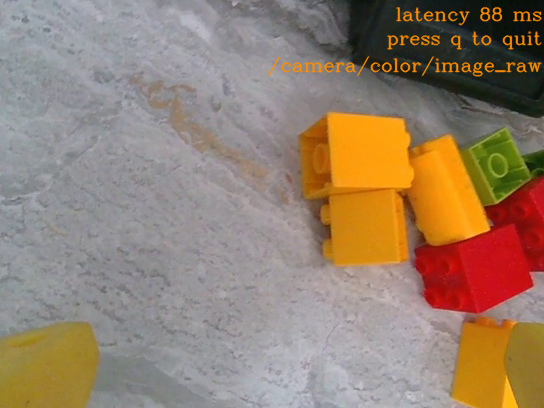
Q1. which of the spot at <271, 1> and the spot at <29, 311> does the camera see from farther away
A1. spot at <271, 1>

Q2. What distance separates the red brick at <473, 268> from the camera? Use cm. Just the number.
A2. 18.0

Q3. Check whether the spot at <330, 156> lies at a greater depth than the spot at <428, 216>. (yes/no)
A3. no

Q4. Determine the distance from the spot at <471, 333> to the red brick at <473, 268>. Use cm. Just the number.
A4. 4.5

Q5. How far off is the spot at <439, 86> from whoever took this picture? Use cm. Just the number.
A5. 19.8

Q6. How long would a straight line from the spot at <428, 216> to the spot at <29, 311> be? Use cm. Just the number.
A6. 16.9

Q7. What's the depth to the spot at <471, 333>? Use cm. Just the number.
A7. 20.3

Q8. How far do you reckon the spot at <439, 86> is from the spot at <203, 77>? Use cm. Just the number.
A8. 11.5

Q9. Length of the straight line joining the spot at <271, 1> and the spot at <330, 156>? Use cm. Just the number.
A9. 9.3

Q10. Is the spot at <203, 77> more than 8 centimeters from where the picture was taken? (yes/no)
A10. yes

